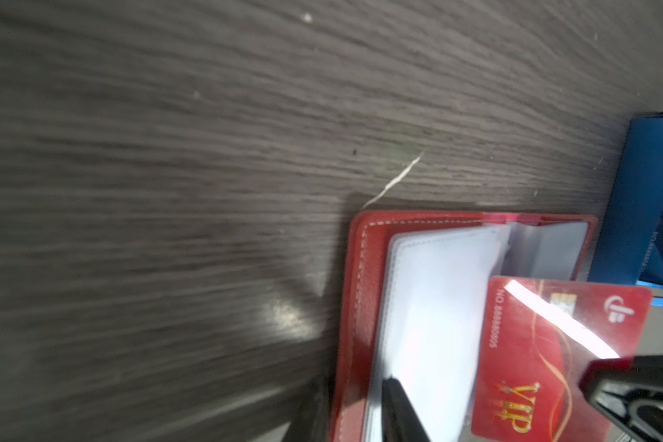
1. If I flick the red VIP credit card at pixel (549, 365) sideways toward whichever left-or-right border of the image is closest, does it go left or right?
Right
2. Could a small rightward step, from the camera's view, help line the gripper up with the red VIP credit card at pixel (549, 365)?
Yes
